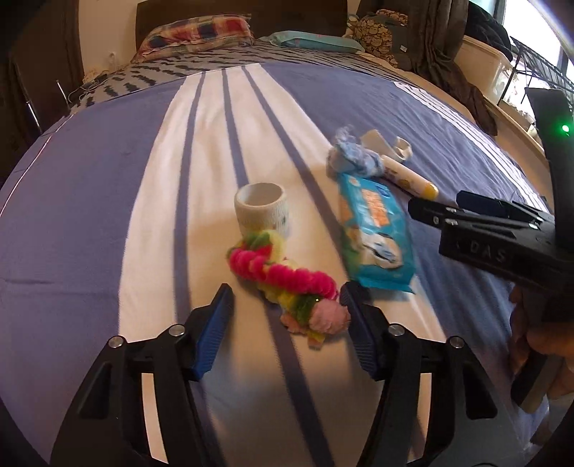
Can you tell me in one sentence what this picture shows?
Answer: A dark gripper reaches over a bed with a striped cover, where a few small items lie, while a hand holds another gripper at the right.
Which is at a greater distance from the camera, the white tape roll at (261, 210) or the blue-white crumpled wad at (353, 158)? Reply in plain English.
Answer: Between the white tape roll at (261, 210) and the blue-white crumpled wad at (353, 158), the object deeper in the scene is the blue-white crumpled wad.
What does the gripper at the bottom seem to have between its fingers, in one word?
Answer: Toy
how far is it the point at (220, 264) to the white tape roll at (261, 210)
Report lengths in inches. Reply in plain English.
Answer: A straight line from the point at (220, 264) to the white tape roll at (261, 210) would be 1.7 in long.
